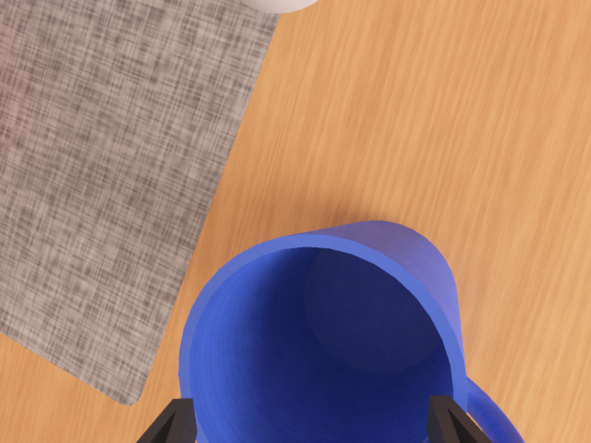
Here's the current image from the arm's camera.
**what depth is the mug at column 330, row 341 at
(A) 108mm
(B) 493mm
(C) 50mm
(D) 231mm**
(D)

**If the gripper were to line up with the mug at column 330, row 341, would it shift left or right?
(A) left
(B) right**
(B)

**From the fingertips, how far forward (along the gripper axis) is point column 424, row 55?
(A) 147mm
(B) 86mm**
(A)

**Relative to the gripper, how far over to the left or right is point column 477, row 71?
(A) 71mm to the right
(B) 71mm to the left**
(A)

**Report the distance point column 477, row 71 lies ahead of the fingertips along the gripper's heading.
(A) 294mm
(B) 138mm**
(B)

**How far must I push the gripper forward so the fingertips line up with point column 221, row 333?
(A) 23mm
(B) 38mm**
(B)

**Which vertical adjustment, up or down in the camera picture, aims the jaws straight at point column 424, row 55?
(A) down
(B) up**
(B)

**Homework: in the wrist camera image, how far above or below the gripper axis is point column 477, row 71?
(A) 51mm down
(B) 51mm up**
(B)

